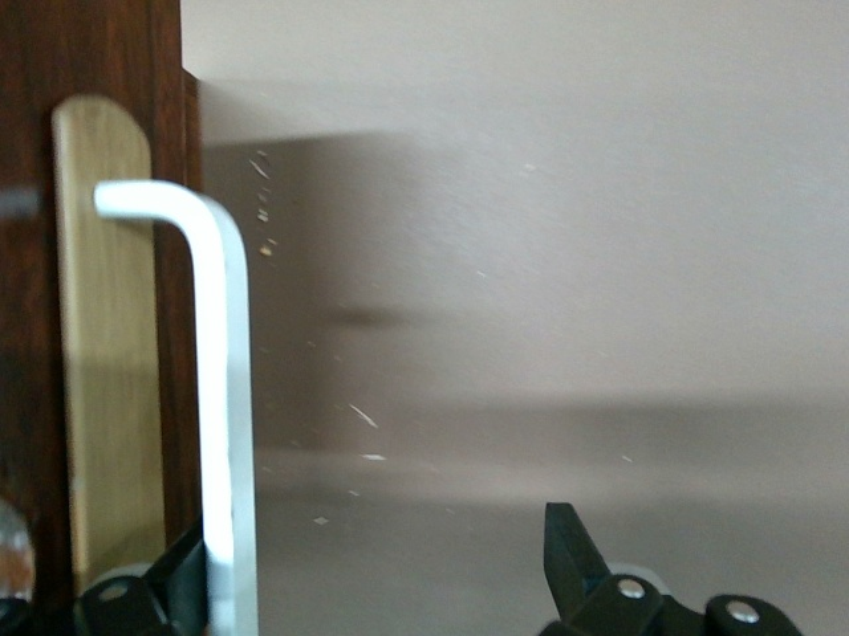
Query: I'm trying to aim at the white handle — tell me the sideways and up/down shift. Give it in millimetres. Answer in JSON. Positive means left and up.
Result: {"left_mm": 39, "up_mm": 86}
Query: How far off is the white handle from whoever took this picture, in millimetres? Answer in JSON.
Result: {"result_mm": 119}
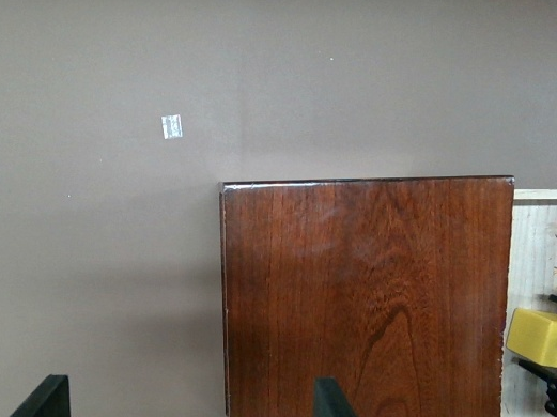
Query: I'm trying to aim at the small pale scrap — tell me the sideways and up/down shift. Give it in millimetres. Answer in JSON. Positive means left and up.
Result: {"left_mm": 49, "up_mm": 176}
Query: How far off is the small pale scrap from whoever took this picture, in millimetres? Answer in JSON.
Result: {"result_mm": 548}
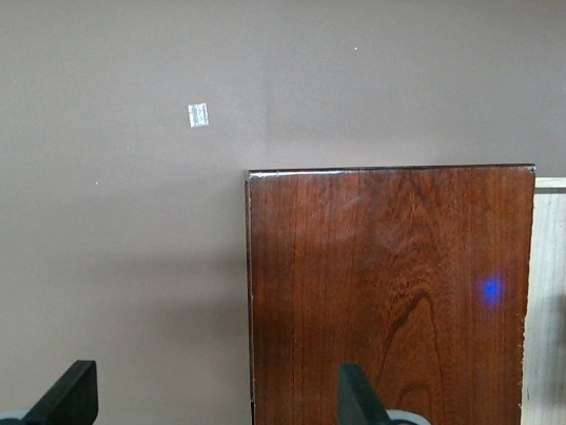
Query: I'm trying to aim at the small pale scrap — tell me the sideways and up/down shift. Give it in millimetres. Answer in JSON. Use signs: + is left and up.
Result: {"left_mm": 54, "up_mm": 176}
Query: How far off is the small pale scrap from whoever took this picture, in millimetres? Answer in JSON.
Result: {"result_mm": 548}
